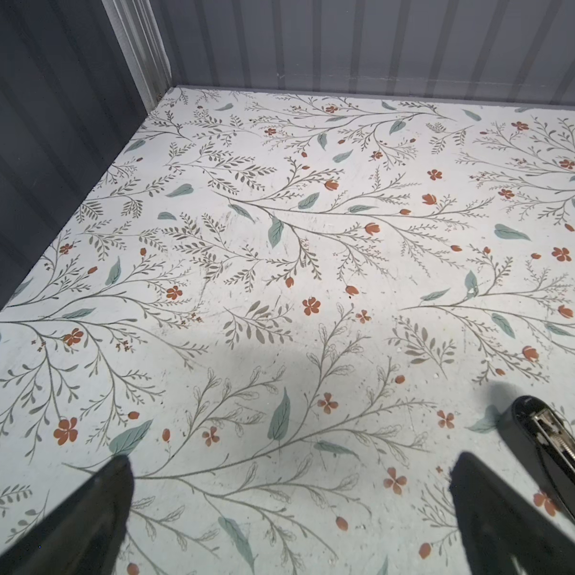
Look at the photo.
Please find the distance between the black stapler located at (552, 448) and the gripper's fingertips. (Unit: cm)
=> 19.3 cm.
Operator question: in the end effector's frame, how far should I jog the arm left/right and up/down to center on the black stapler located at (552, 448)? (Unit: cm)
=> Right: 16.0 cm, then down: 8.2 cm.
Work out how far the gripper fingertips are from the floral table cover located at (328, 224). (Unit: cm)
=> 26.8 cm.
